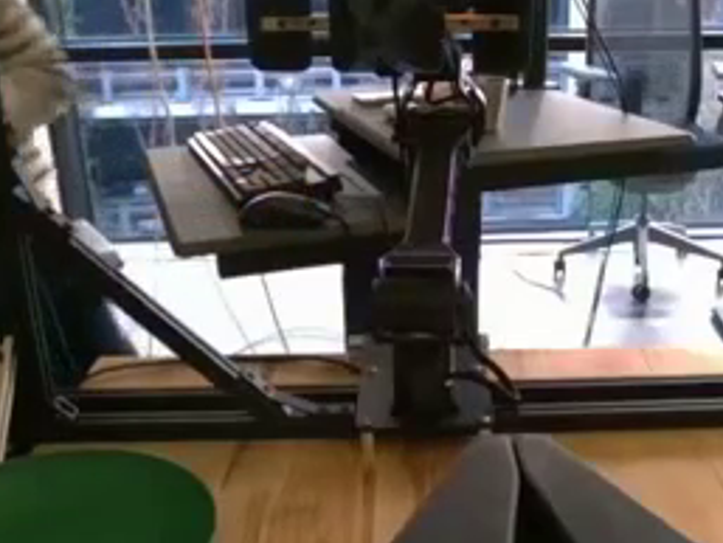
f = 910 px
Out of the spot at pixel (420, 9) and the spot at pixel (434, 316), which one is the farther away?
The spot at pixel (434, 316)
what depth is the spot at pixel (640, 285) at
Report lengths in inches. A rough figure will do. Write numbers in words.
One hundred thirty-one inches
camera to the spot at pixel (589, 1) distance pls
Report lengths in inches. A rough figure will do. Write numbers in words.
One hundred thirty inches
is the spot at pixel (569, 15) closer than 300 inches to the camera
Yes
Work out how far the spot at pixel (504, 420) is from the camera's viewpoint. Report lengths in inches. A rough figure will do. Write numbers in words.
Thirty-four inches
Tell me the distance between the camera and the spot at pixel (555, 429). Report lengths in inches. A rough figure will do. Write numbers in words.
Thirty-three inches
